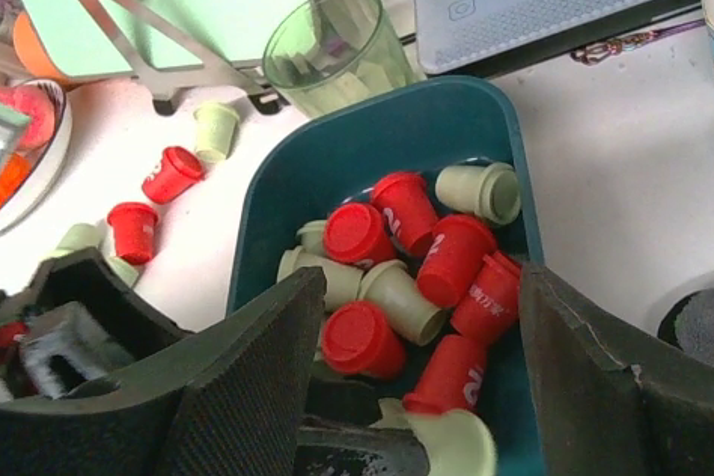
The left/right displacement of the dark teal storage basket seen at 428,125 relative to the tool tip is 9 mm right.
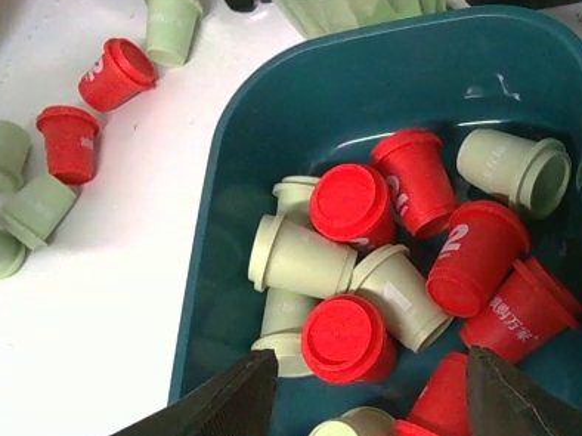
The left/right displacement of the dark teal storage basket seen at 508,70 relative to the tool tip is 66 mm right.
